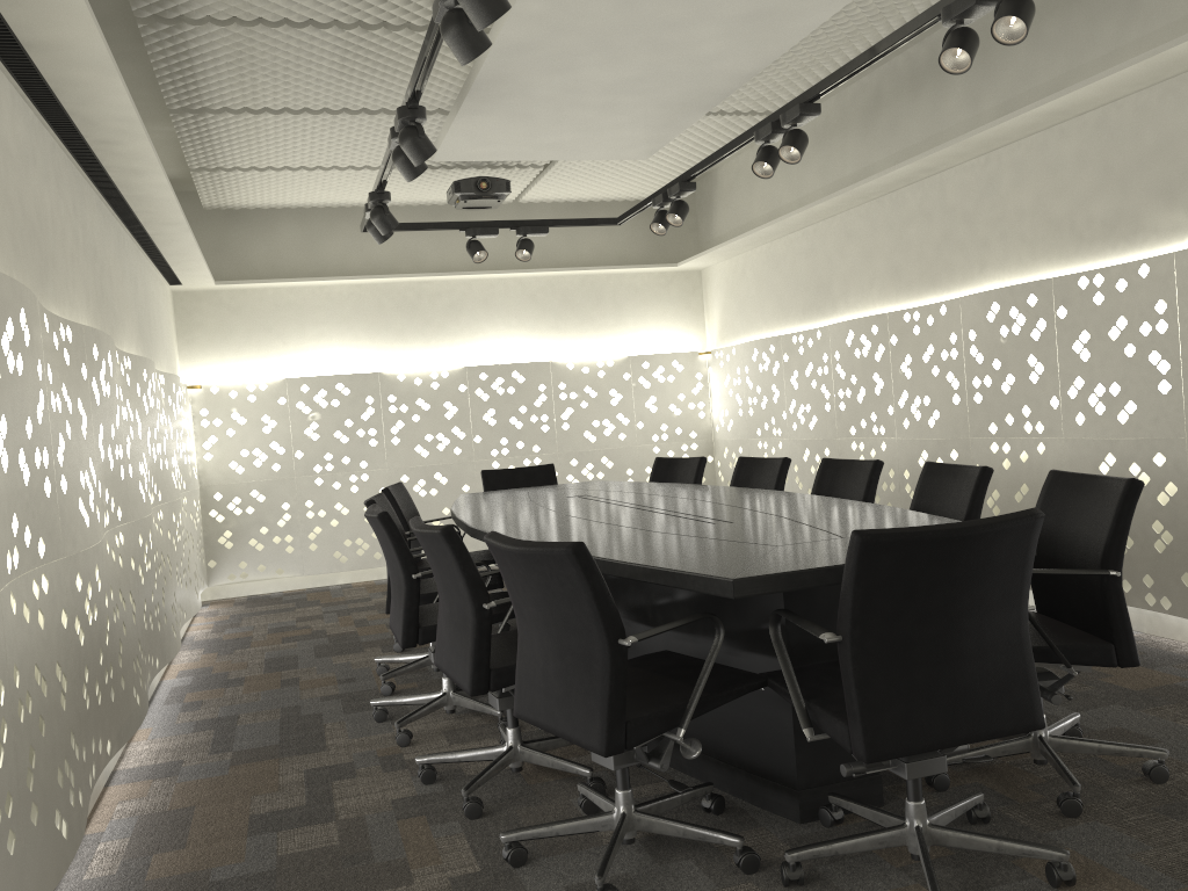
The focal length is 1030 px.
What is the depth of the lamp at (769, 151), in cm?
401.5
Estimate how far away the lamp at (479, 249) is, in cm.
557.7
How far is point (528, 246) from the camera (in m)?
5.608
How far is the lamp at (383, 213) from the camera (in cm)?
458.3
